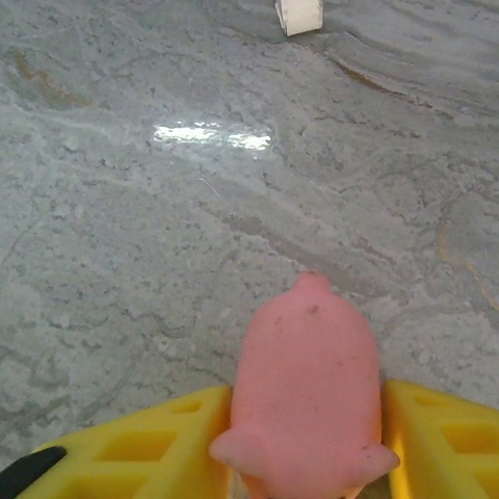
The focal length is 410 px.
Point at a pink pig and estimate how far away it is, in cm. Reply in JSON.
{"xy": [304, 437], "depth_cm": 7.2}
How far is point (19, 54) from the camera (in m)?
0.129
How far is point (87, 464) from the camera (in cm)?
6.0
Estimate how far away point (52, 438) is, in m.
0.097
